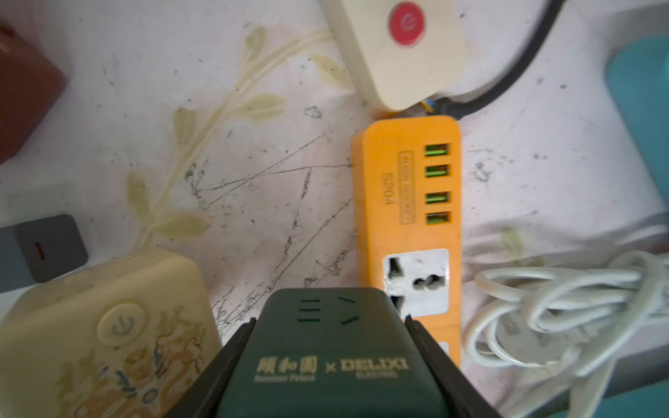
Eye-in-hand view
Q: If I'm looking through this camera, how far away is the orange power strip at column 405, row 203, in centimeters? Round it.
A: 11 centimeters
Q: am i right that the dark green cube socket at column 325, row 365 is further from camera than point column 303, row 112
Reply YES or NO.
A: NO
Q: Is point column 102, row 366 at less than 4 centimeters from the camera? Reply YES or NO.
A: NO
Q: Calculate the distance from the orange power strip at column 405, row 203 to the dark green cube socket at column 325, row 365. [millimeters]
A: 77 millimeters
